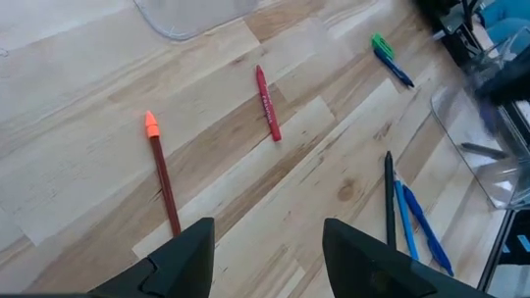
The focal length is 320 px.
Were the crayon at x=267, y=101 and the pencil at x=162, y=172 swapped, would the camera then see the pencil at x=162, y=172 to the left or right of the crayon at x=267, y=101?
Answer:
Right
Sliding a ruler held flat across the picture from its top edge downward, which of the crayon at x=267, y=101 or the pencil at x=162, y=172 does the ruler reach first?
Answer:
The crayon
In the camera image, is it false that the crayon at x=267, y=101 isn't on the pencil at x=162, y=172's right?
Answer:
Yes
